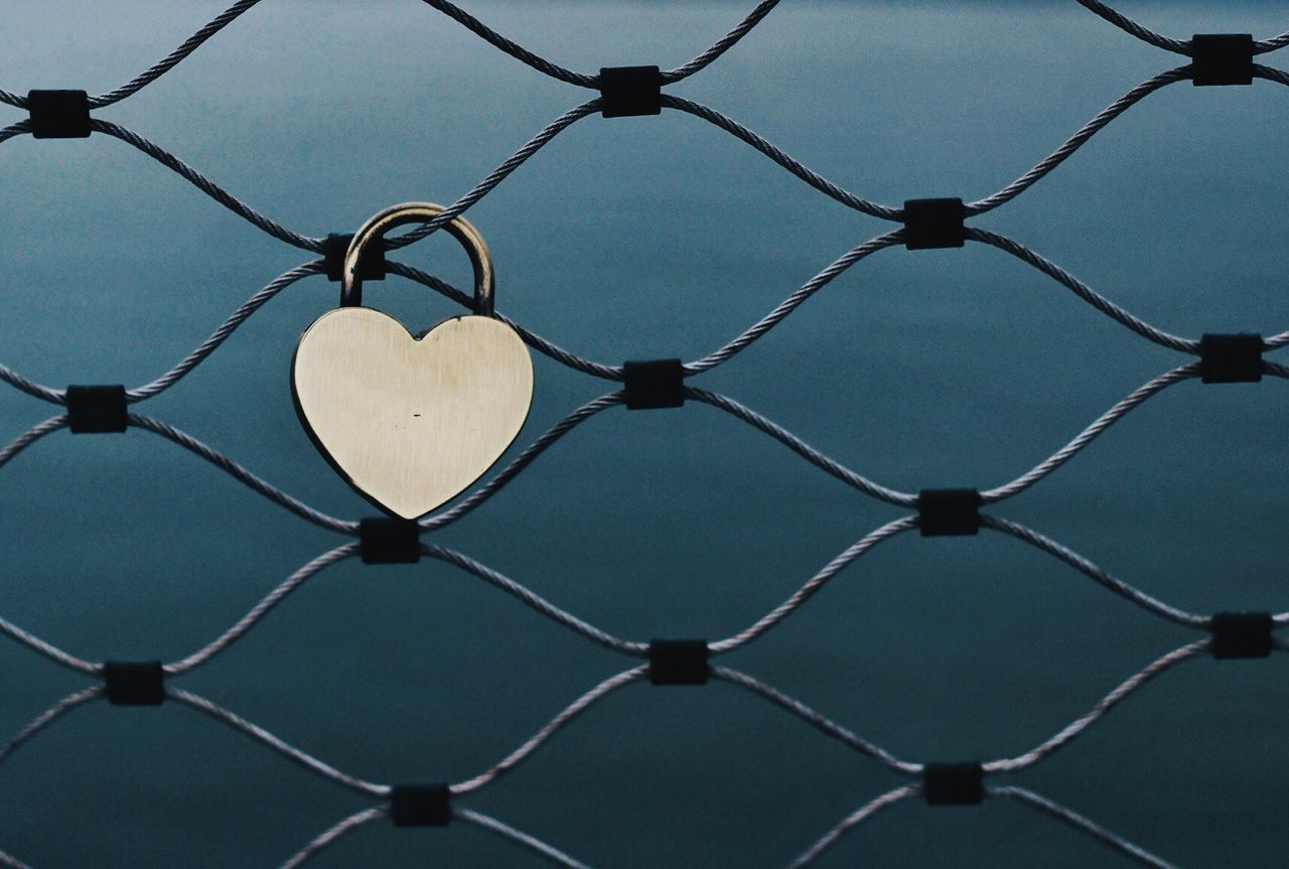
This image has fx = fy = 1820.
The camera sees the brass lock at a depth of 33cm.
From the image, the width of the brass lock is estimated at 4cm.
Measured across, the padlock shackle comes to 3cm.
